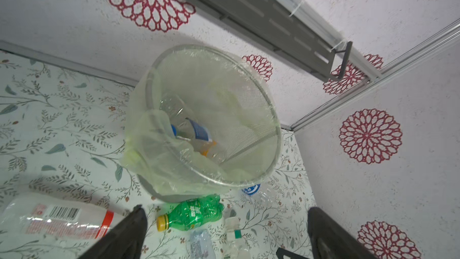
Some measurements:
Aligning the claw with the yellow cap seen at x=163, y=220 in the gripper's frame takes 0.15 metres left and 0.26 metres down.
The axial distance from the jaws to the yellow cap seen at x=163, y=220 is 0.18 metres.
